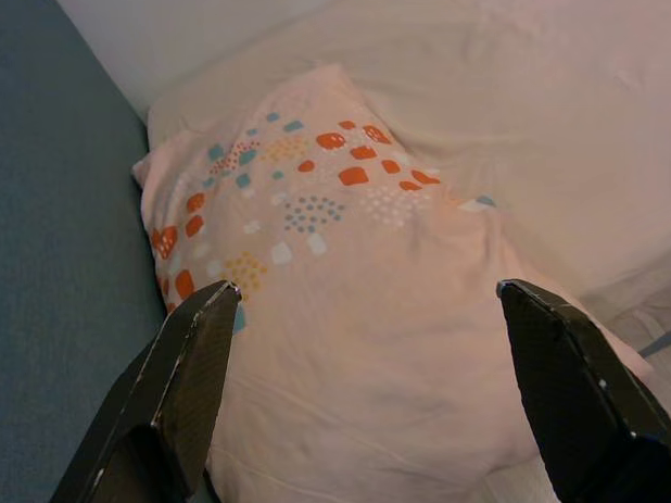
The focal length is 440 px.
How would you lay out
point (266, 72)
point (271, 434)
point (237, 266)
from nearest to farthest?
point (271, 434)
point (237, 266)
point (266, 72)

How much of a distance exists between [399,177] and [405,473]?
0.947ft

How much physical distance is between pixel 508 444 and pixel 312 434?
157 mm

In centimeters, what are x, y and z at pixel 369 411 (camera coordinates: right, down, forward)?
(2.7, 12.6, 35.2)

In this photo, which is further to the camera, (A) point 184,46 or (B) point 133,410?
(A) point 184,46

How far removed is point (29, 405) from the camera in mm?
256

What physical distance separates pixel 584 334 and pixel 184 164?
24.42 inches

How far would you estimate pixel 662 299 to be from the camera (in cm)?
54.5

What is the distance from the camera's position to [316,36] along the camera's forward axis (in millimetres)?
930

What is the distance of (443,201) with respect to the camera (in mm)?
455

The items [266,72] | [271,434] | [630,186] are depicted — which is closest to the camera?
[271,434]

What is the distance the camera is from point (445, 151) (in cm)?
65.3

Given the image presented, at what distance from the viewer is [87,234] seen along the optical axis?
44.0 cm

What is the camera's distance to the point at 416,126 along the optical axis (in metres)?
0.70

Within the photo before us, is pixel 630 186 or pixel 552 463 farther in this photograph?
pixel 630 186

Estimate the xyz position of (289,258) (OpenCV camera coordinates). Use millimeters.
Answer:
(-44, 6, 428)

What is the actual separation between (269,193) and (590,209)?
0.39 meters

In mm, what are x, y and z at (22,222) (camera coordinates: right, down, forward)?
(-240, -22, 342)

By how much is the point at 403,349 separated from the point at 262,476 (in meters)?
0.15

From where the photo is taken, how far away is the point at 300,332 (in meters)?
0.39

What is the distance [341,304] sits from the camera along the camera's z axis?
0.39m

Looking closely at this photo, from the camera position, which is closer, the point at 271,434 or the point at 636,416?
the point at 636,416

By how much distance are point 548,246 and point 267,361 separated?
1.178 ft
